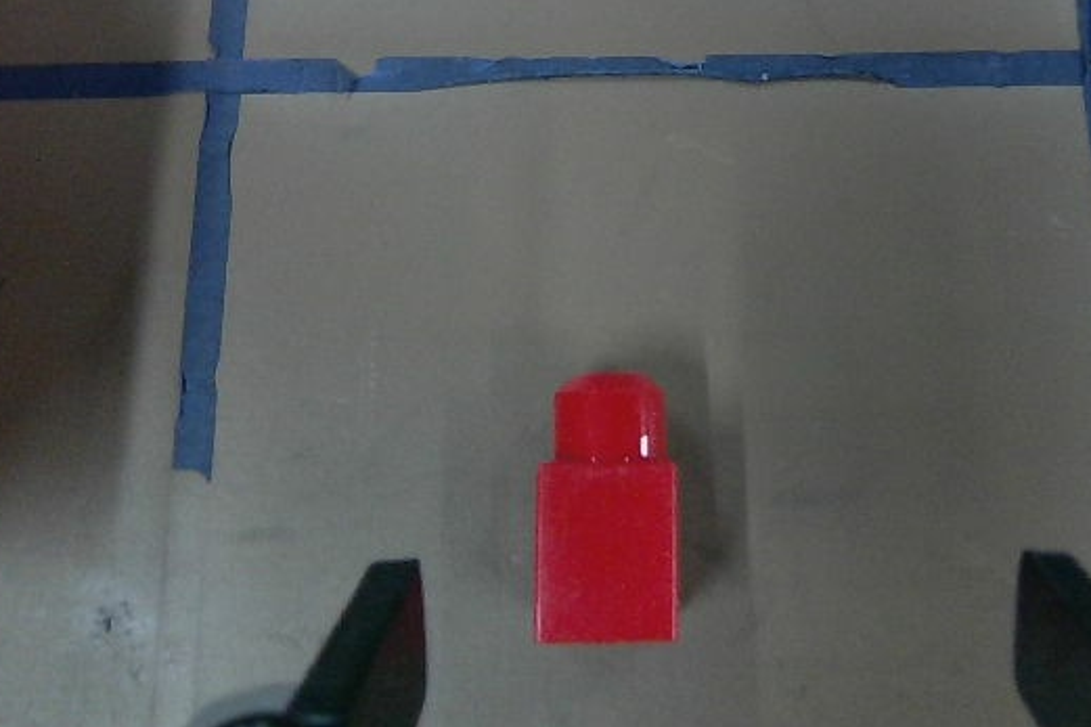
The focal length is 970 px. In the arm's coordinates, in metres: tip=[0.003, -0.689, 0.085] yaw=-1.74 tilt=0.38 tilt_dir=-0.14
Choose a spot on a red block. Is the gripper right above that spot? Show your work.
Red block: pixel (608, 485)
Going straight down, the gripper lands at: (698, 552)
Offset right in the image ≈ -0.020 m
Offset up in the image ≈ 0.017 m
Image right, in the arm's axes = (cos(yaw), sin(yaw)) = (cos(-1.74), sin(-1.74)) = (-0.168, -0.986)
Image up, in the arm's axes = (-sin(yaw), cos(yaw)) = (0.986, -0.168)
Move = offset right · image right + offset up · image up = -0.020 · (-0.168, -0.986) + 0.017 · (0.986, -0.168) = (0.020, 0.017) m
Goal = tip + move = (0.003, -0.689) + (0.020, 0.017) = (0.023, -0.672) m
Distance to move = √(0.020² + 0.017²) = 0.026 m
Lined up (within 0.02 m)? 0.026 ≥ 0.02, so no
